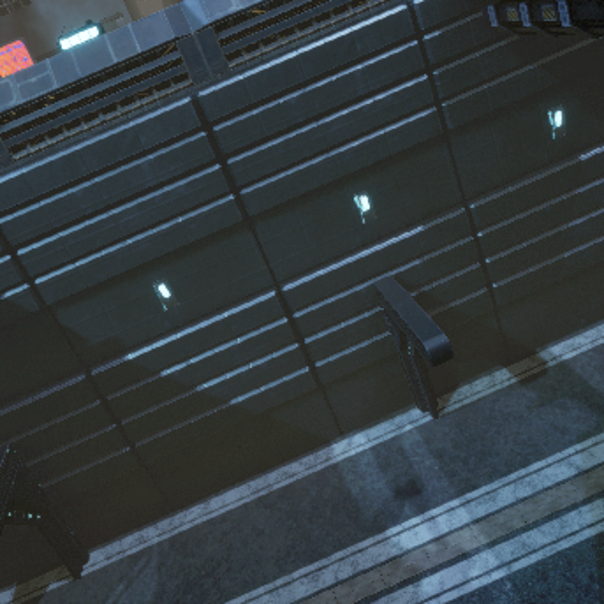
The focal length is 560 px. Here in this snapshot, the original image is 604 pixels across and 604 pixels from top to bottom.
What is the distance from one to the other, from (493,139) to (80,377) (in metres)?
13.6

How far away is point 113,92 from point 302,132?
4989 mm

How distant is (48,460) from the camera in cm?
1718

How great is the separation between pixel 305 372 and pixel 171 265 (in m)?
5.36

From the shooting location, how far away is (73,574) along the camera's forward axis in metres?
18.4

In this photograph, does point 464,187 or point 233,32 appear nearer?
point 233,32

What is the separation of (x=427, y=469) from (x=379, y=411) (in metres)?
2.52

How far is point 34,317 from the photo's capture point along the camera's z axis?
600 inches

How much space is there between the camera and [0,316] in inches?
582

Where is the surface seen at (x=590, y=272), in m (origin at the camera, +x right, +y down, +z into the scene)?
(9.08, -1.12, 18.82)

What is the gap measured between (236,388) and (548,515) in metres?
8.58

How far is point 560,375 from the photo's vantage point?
60.9ft

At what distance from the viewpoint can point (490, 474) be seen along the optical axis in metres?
16.7

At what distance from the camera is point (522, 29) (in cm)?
1321

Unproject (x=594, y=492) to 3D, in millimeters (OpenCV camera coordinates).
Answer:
(7008, 4418, 15369)

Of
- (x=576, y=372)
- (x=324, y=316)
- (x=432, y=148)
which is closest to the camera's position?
(x=432, y=148)

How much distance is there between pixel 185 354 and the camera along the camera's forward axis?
1661 centimetres

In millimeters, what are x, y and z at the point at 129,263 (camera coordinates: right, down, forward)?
(-4699, -1096, 14943)

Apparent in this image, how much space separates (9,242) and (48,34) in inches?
535

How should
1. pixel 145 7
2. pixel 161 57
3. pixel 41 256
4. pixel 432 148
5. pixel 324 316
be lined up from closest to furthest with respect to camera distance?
pixel 161 57, pixel 41 256, pixel 432 148, pixel 324 316, pixel 145 7

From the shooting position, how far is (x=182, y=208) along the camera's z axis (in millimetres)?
14580

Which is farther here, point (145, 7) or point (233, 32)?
point (145, 7)

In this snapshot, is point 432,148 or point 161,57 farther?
point 432,148
